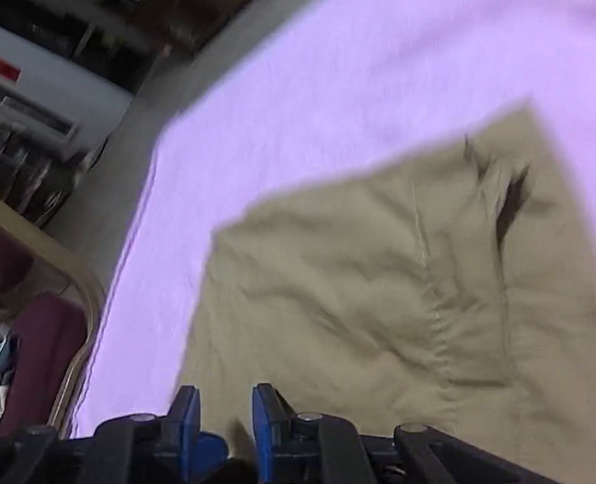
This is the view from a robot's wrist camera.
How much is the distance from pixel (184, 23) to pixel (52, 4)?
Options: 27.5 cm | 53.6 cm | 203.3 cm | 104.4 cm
203.3 cm
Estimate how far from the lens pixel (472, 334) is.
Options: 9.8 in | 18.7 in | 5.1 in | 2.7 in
5.1 in
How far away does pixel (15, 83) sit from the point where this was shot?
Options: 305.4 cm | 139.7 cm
305.4 cm
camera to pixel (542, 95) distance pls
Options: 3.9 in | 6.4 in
6.4 in
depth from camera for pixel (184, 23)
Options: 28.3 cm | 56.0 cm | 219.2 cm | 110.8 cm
219.2 cm
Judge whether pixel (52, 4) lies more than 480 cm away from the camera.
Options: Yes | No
No
